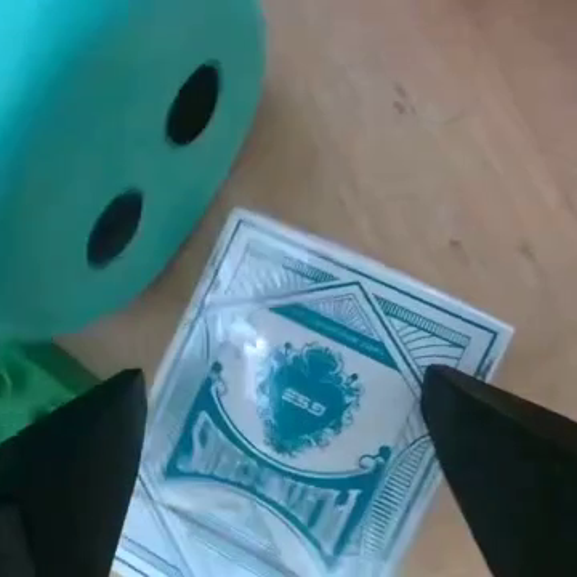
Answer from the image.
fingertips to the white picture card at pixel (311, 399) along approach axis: 0.010 m.
